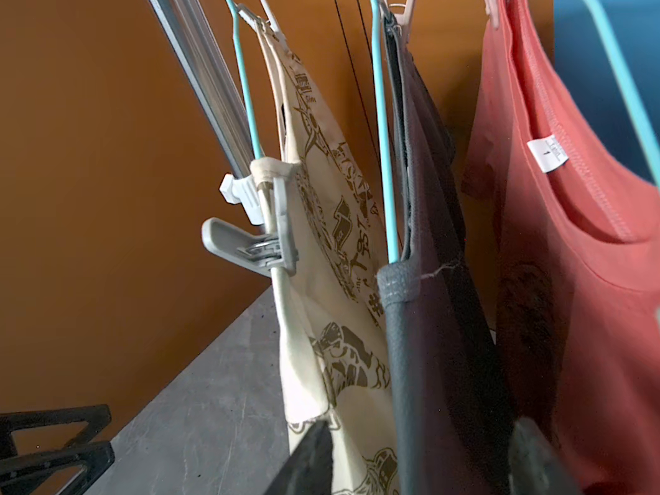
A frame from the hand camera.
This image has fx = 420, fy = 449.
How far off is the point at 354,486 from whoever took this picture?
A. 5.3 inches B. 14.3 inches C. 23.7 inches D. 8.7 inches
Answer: D. 8.7 inches
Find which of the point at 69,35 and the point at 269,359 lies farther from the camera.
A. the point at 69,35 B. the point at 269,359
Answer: B. the point at 269,359
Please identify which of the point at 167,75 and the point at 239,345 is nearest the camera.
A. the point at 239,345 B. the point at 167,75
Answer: B. the point at 167,75
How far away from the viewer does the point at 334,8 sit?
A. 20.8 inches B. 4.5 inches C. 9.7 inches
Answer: A. 20.8 inches
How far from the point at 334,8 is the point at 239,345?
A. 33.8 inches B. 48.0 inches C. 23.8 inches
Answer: C. 23.8 inches
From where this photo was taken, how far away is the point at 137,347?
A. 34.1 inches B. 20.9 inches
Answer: A. 34.1 inches
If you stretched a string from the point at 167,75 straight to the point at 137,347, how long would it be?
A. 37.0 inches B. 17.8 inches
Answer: B. 17.8 inches
